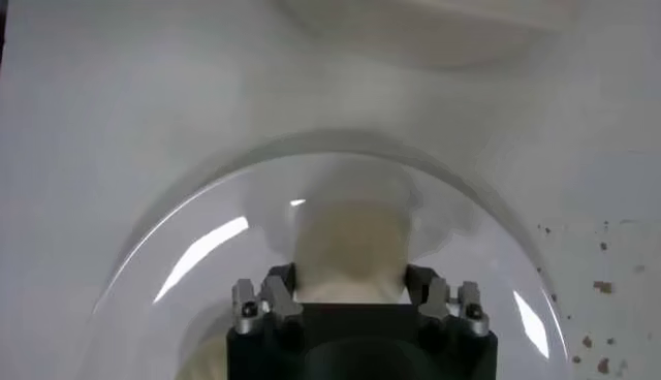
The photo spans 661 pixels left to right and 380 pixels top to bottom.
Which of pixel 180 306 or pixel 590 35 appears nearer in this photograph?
pixel 180 306

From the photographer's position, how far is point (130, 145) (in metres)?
0.243

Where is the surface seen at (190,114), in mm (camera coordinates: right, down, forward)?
(-105, -56, 246)

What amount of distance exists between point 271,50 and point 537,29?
20.5 centimetres

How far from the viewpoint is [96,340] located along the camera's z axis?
216mm

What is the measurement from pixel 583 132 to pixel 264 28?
25.3 cm

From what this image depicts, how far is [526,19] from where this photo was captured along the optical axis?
259 millimetres

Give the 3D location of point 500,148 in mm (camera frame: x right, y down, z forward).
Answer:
(124, -32, 252)

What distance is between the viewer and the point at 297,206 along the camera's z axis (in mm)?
231

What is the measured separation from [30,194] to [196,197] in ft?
0.416

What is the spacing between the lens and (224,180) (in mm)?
222

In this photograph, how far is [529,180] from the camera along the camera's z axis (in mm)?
252

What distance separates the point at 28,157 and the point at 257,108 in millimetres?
167

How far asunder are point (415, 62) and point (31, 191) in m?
0.293

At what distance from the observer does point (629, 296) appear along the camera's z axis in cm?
24.9

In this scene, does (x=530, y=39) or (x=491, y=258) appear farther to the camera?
(x=530, y=39)

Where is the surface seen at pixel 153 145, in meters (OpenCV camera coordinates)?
(-0.131, -0.034, 0.243)

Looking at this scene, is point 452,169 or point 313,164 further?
point 452,169

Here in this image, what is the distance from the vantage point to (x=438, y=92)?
253 mm

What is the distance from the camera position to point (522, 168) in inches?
9.91

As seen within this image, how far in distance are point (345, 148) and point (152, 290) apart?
0.538 feet
